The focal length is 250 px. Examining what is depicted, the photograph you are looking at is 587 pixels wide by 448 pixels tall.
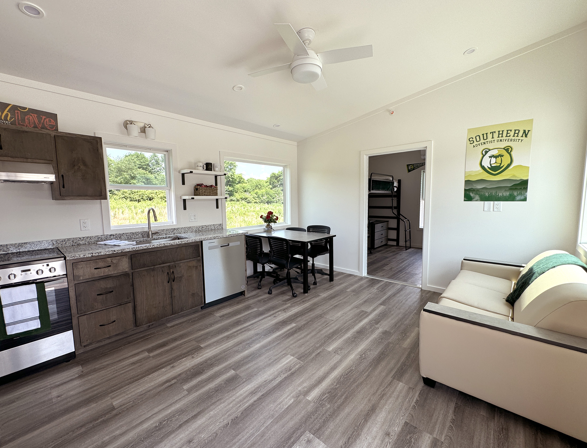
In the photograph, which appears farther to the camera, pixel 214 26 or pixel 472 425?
pixel 214 26

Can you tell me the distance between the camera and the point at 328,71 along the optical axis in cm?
282

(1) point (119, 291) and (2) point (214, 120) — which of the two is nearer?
(1) point (119, 291)

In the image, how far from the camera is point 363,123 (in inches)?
167

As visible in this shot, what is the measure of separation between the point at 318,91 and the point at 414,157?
4870 millimetres

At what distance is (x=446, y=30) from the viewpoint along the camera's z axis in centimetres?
240

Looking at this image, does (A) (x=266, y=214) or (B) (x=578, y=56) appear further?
(A) (x=266, y=214)

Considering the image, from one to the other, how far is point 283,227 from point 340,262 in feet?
4.42

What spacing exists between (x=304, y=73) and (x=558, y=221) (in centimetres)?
326

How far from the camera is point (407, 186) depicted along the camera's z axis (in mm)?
7293

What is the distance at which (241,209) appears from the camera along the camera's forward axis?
4555 mm

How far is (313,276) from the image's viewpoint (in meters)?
4.45

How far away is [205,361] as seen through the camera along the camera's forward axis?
7.39 feet

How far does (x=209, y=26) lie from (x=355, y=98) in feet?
7.15

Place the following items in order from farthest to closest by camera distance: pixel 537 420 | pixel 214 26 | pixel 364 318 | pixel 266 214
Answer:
pixel 266 214
pixel 364 318
pixel 214 26
pixel 537 420

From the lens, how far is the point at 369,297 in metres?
3.62

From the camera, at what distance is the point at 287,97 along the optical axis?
3.36m

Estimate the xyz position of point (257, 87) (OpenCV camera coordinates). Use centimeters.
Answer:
(-43, -164, 303)

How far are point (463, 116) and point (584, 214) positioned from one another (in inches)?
66.6

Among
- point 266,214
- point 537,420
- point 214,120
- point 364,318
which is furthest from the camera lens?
point 266,214

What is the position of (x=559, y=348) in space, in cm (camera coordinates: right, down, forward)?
(147, 69, 139)

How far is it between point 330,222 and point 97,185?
3604mm

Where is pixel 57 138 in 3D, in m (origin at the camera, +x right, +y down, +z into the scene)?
(-2.24, -0.81, 2.39)
